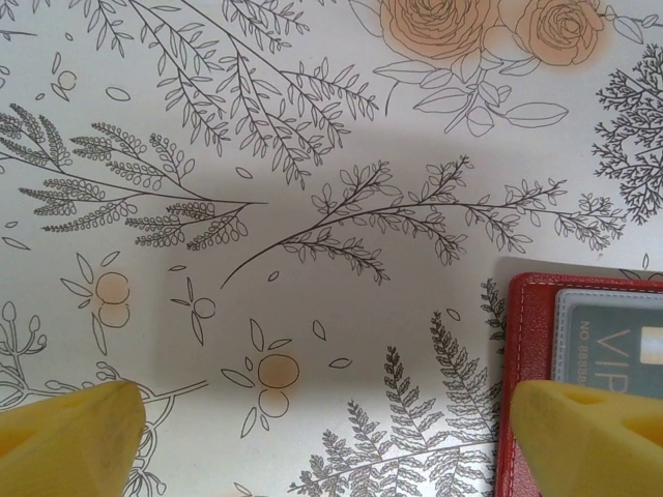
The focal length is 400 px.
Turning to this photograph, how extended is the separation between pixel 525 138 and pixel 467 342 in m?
0.069

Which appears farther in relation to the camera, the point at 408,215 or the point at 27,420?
the point at 408,215

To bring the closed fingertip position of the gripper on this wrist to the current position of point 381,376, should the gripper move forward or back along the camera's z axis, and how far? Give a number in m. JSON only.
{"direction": "forward", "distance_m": 0.034}

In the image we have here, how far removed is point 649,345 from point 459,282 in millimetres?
58

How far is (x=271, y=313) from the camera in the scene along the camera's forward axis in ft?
0.417

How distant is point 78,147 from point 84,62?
0.090 feet

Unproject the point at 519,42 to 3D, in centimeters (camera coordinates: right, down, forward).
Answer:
(6.1, -6.8, 13.1)

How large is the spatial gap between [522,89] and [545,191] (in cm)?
3.4

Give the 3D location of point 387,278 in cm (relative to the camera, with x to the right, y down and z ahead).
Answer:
(1.7, 0.9, 12.8)

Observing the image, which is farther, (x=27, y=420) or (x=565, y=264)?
(x=565, y=264)

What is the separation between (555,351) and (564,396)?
0.145 ft

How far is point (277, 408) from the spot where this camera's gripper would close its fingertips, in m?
0.041

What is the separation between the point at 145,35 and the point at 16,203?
0.067 meters

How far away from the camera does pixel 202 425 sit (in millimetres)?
126

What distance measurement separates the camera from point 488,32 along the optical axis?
13.1 cm

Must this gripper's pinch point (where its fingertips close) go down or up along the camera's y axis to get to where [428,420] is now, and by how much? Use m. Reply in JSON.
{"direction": "down", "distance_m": 0.020}

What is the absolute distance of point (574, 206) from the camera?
13.0cm

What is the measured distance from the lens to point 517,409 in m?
0.095

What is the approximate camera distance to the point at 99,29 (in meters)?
0.128

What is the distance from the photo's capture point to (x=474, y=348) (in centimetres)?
12.8

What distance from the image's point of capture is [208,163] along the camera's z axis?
128 mm

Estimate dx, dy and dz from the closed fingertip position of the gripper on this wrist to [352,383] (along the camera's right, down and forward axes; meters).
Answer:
(0.004, 0.008, 0.033)

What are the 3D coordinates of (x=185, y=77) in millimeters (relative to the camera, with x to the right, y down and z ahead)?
(-48, -55, 128)

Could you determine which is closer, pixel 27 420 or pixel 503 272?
pixel 27 420

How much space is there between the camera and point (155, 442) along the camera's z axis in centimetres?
12.5
